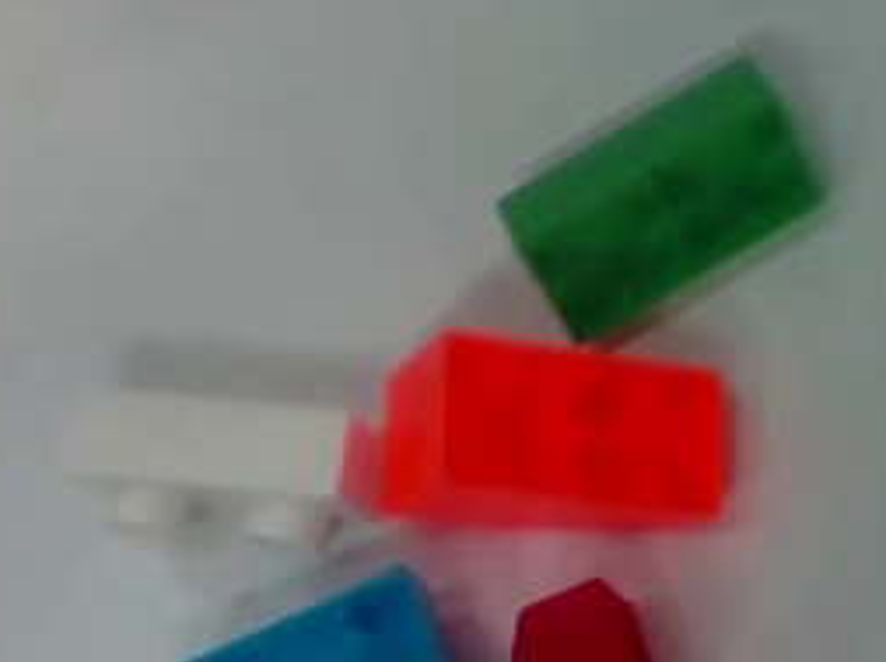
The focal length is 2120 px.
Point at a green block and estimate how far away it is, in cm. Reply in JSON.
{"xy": [660, 204], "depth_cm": 22.6}
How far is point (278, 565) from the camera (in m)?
0.23
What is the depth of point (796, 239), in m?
0.23
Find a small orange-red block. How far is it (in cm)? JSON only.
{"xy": [506, 432], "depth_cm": 21.6}
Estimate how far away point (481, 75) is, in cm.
24.3
